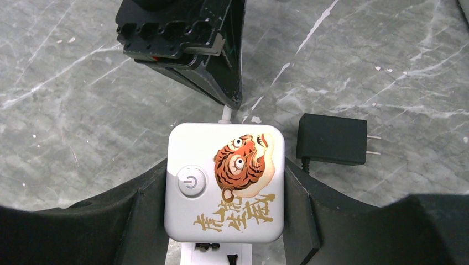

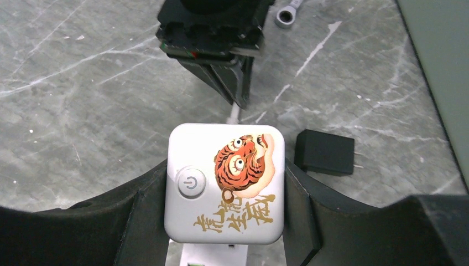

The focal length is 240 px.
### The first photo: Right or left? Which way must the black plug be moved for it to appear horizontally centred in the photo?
left

